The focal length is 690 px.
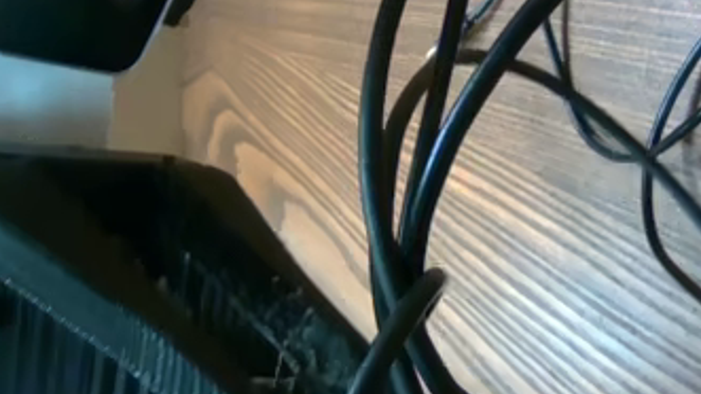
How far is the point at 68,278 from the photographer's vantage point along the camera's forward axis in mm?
105

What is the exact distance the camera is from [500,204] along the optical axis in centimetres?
31.8

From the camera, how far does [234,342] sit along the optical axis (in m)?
0.133

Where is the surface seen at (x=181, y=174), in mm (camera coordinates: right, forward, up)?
(-37, 151, 5)

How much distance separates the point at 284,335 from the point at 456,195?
0.230 meters

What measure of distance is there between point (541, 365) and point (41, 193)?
242 mm

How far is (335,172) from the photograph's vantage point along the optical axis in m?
0.471

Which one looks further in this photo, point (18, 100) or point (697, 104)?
point (697, 104)

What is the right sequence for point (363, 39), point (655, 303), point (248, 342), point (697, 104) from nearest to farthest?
point (248, 342), point (697, 104), point (655, 303), point (363, 39)

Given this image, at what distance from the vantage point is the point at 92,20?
13.5cm

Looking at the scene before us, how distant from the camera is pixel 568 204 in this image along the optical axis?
279mm

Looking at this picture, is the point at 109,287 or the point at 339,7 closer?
the point at 109,287

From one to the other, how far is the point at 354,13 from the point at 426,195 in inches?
13.25

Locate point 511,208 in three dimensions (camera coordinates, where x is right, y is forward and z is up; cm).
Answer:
(7.2, 31.0, -0.6)

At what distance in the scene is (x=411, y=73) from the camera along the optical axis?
37.3 cm

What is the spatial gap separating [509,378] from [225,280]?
0.223 metres

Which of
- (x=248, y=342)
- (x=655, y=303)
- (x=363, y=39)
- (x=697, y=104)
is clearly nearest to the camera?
(x=248, y=342)

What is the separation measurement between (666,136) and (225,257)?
168 millimetres

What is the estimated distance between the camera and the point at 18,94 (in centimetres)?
14.0

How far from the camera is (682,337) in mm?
236

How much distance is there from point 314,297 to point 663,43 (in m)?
0.167

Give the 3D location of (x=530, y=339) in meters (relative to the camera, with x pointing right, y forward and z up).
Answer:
(0.081, 0.308, -0.065)

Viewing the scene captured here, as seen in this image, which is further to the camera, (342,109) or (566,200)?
(342,109)
